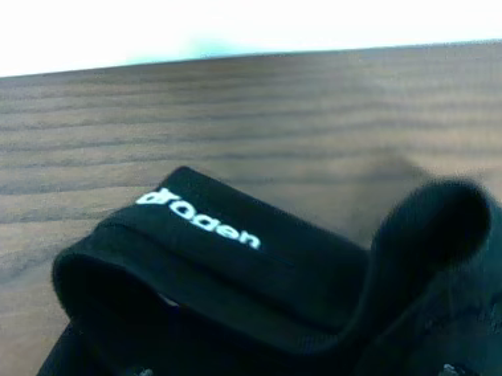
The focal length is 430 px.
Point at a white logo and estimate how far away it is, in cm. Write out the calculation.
Pixel: (160, 196)
Edges: (147, 194), (257, 237)
Size in the image = √((257 - 147)² + (237 - 194)²) = 118 px
Real size ≈ 3.4 cm
Distance = focal length · real size / size in the image = 430 · 3.4 / 118 = 12.4 cm
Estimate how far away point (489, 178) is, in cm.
16.0
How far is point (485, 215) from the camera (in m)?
0.102
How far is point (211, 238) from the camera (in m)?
0.117
